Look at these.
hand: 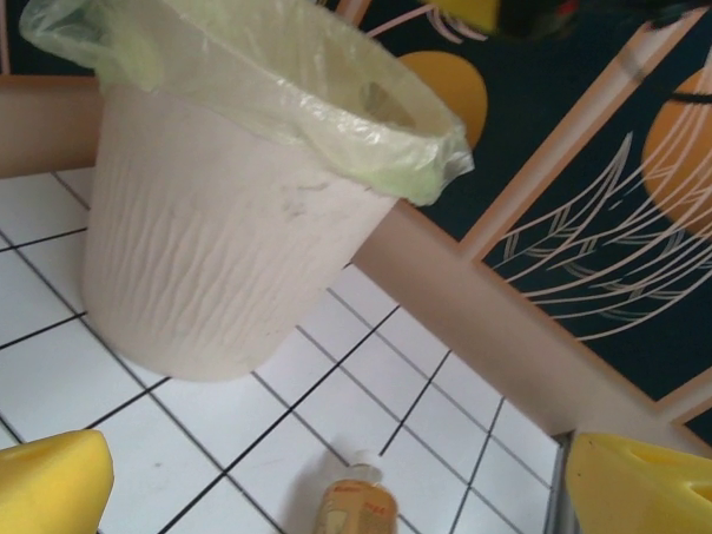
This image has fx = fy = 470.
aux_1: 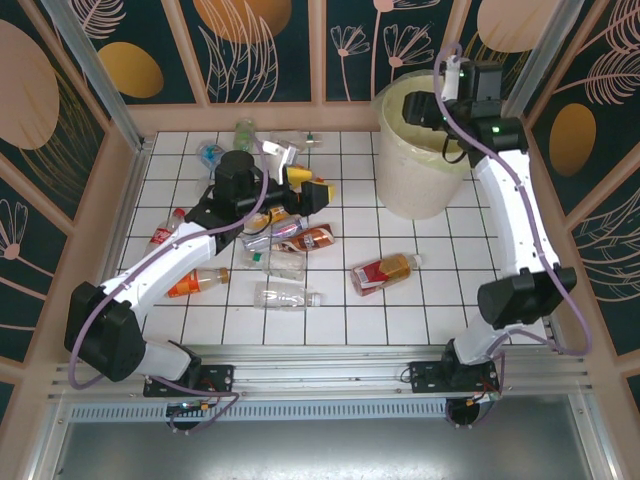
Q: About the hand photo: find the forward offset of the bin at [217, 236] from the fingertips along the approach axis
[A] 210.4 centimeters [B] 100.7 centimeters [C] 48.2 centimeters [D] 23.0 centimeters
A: [D]
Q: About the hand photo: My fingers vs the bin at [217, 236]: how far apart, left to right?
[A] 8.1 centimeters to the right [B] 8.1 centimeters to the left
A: [B]
